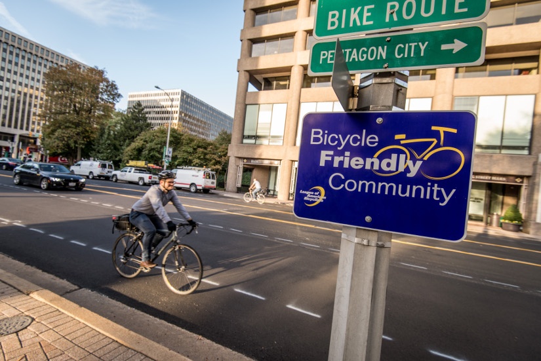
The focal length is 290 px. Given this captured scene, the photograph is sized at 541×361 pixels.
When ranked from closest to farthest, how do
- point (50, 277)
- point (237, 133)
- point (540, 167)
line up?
point (50, 277)
point (540, 167)
point (237, 133)

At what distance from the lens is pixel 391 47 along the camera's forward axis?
1.69 m

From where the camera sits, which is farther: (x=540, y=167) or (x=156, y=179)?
(x=156, y=179)

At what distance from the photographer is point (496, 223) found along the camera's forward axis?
19.6m

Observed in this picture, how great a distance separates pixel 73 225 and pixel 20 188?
1125 cm

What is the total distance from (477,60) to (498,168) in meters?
22.2

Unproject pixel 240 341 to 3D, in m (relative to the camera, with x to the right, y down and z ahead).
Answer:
(-0.33, 1.79, 3.18)

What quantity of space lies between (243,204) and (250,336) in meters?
14.8

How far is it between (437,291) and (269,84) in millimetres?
27206

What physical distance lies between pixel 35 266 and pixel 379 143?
228 inches

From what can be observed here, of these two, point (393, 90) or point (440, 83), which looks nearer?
point (393, 90)

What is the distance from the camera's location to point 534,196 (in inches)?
685

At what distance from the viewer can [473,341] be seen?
11.6ft

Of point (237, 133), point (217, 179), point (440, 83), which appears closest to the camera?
point (440, 83)

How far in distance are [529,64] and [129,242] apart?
26.8 meters

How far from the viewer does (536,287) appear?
19.5 feet

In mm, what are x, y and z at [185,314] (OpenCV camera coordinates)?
(-1096, 1728, 3672)

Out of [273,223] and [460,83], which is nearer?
[273,223]

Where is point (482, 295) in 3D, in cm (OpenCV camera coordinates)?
(386, 209, 519)

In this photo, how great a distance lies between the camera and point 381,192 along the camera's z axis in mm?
1546

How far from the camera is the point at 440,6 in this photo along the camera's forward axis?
1.58 metres

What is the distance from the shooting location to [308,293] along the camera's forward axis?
4.60m

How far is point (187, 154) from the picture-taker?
132 ft
